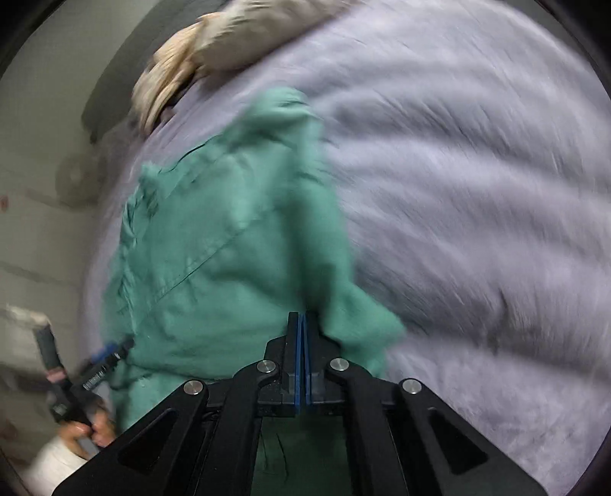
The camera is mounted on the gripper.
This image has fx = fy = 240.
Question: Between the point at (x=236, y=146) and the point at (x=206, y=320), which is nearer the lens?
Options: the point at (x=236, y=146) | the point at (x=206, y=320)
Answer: the point at (x=206, y=320)

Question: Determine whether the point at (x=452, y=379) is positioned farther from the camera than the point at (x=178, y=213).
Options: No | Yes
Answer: No

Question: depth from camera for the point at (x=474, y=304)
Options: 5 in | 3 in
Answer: 3 in

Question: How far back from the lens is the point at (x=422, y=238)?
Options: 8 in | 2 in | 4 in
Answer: 4 in

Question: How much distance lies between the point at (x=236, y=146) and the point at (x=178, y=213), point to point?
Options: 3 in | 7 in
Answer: 3 in

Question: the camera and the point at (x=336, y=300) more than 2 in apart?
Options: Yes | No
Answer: Yes

